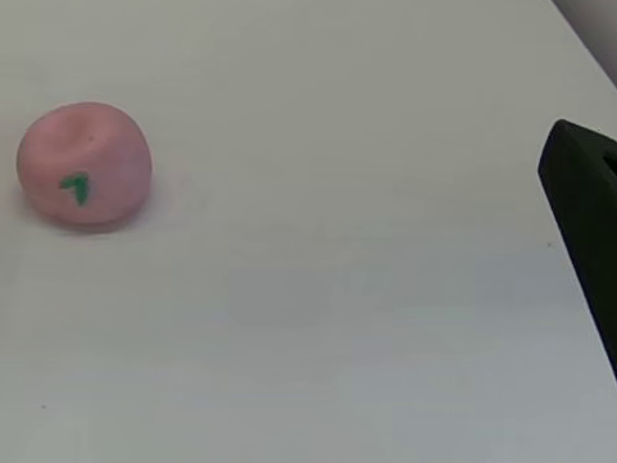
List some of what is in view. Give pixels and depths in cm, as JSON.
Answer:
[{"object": "small round pale-pink toy peach", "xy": [84, 166], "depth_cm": 33.8}]

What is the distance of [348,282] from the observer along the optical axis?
1.158ft

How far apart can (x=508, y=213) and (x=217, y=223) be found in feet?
0.437

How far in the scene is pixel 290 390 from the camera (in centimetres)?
30.7

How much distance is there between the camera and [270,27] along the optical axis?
0.517 meters

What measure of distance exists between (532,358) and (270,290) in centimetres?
10.2

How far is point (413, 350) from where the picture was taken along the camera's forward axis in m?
0.330

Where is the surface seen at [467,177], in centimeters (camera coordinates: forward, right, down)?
(41.8, 7.3, -2.6)

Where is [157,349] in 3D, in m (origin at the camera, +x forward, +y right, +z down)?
(0.313, -0.058, 0.045)

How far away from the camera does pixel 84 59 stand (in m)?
0.467

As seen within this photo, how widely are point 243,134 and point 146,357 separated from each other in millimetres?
155

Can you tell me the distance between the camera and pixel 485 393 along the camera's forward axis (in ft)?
1.046

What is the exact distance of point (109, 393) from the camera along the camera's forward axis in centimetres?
29.5

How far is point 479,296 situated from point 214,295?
0.351ft

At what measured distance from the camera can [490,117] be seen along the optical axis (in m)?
0.461

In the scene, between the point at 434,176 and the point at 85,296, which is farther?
the point at 434,176

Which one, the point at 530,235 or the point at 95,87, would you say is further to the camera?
the point at 95,87

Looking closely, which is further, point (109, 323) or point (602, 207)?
point (109, 323)
